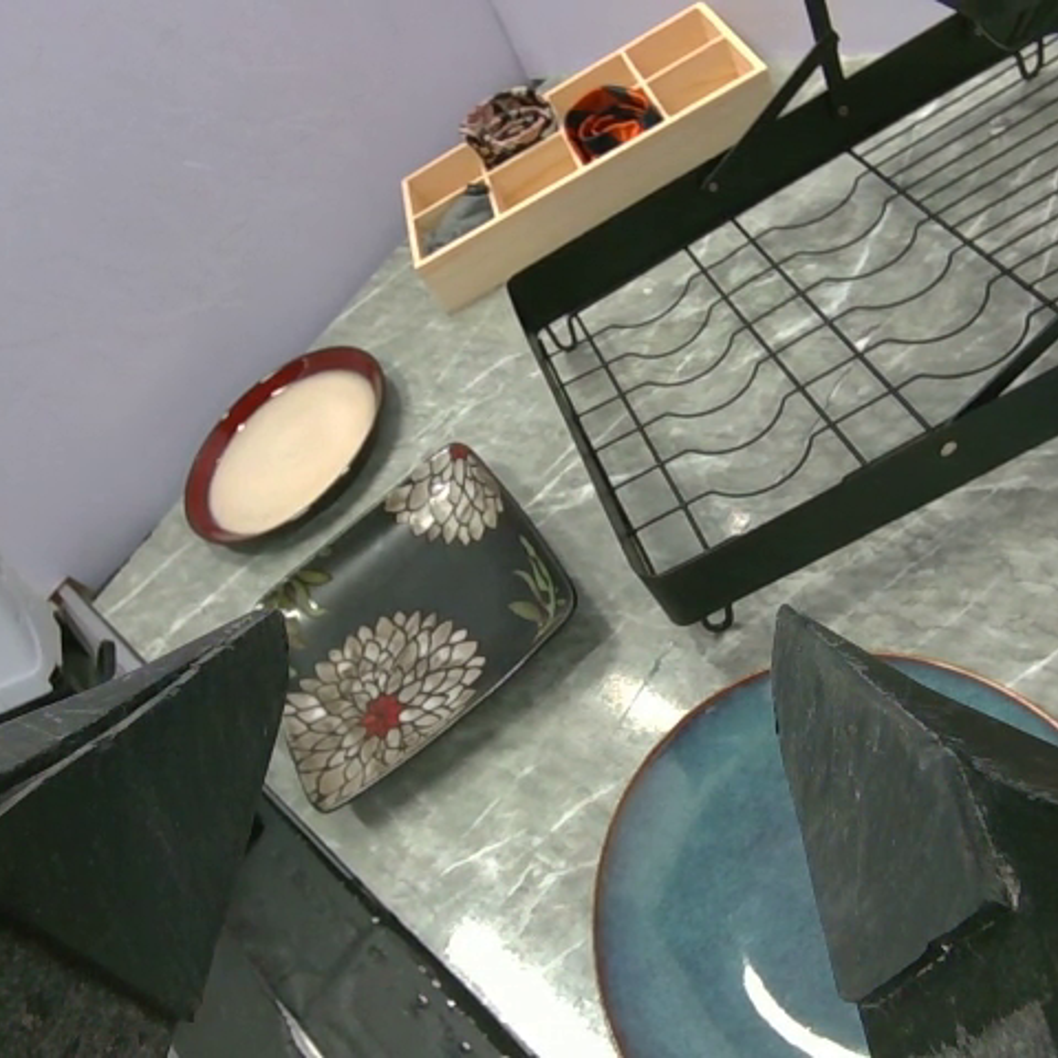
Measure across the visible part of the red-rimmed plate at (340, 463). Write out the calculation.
True size ≈ 19.8 cm
Opposite edges: (200, 535), (373, 362)
Size in pixels = √((373 - 200)² + (535 - 362)²) = 245 px
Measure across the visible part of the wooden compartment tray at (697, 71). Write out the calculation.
True size ≈ 30.9 cm
Opposite edges: (413, 255), (751, 51)
Size in pixels = √((751 - 413)² + (255 - 51)²) = 395 px
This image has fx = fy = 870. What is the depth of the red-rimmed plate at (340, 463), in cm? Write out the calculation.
Depth = focal length · true size / size in pixels = 870 · 19.8 / 245 = 70.3 cm
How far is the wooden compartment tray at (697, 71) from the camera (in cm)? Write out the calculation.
Depth = focal length · true size / size in pixels = 870 · 30.9 / 395 = 68.1 cm
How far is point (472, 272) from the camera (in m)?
0.716
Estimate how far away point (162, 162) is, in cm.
72.9
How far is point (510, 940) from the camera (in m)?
0.414
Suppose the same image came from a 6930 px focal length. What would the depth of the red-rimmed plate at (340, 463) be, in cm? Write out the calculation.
Depth = focal length · true size / size in pixels = 6930 · 19.8 / 245 = 560.1 cm
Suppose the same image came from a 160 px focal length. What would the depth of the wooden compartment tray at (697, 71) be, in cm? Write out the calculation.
Depth = focal length · true size / size in pixels = 160 · 30.9 / 395 = 12.5 cm
